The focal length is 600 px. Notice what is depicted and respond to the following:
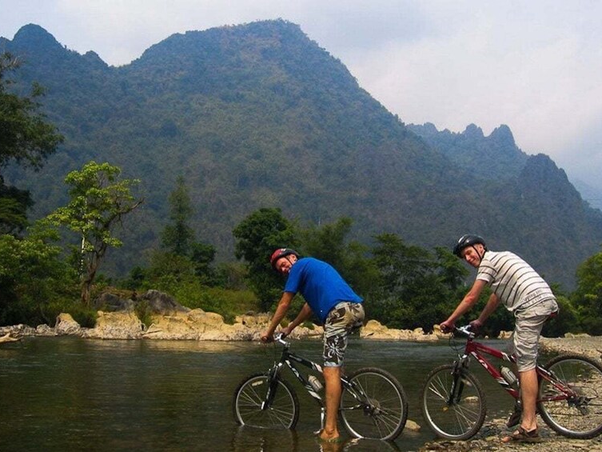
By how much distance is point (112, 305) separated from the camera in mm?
35486

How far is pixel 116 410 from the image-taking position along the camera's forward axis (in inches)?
316

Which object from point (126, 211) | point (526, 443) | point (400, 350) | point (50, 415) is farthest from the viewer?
point (126, 211)

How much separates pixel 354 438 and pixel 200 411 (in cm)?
254

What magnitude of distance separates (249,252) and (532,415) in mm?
55270

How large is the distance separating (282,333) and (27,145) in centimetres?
3928

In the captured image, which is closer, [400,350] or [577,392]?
[577,392]

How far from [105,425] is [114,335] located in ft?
71.3

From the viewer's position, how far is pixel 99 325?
29.7 m

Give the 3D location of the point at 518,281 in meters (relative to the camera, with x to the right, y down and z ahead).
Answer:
(2.33, 0.59, 6.39)

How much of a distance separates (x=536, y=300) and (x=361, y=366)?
39.9 ft

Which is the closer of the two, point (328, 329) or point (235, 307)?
point (328, 329)

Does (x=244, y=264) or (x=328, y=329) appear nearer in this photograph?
(x=328, y=329)

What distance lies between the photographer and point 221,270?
7490 centimetres

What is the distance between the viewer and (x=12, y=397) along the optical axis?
28.9 ft

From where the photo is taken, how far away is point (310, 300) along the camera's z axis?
6536 millimetres

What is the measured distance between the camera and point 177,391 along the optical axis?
10187 mm

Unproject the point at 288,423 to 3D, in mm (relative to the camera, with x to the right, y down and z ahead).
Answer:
(-153, 2362, 7116)

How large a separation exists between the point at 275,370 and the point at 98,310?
2941 cm

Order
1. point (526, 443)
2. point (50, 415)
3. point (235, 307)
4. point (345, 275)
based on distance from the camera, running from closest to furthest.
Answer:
1. point (526, 443)
2. point (50, 415)
3. point (235, 307)
4. point (345, 275)

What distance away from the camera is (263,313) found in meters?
52.1

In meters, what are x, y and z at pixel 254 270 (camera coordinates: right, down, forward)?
(-4.71, 4.56, 60.48)

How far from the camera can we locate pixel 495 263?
6.50 meters
